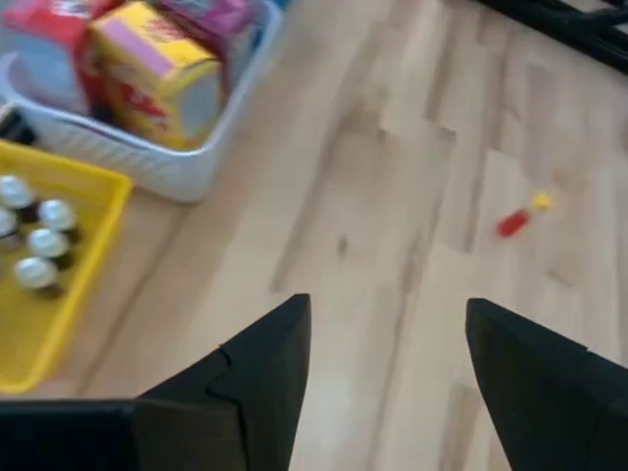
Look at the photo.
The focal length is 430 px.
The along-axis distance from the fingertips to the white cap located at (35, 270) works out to 15 cm.
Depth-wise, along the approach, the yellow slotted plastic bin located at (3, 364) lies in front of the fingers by 14 cm.
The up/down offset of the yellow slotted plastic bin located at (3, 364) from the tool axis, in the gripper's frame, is 12 cm down.
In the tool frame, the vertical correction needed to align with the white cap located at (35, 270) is 6 cm down.
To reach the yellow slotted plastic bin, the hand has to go left.
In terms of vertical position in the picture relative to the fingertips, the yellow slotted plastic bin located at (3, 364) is further down.
